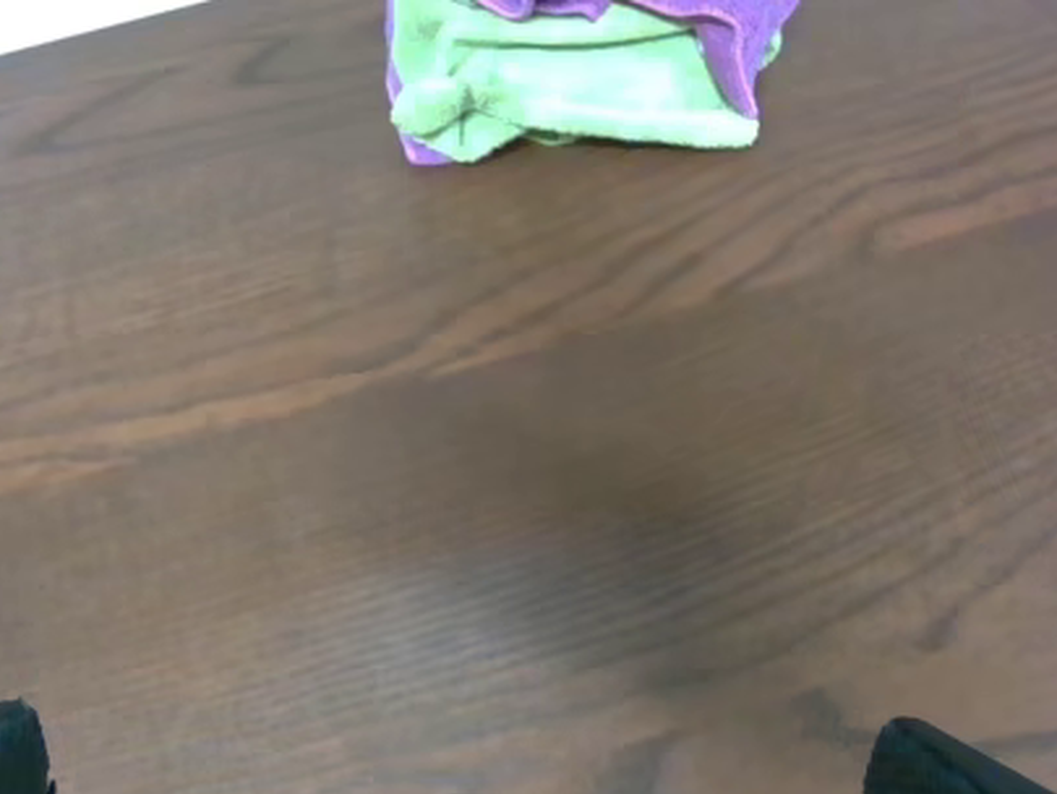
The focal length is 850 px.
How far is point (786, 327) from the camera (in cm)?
38.7
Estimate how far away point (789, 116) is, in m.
0.45
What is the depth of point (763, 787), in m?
0.29
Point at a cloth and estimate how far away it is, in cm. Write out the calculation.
Pixel: (551, 79)
Opposite edges: (403, 80), (711, 80)
Size in the image = 711 − 403 = 308 px
Real size ≈ 15.4 cm
Distance = focal length × real size ÷ size in the image = 850 × 15.4 ÷ 308 = 42.5 cm
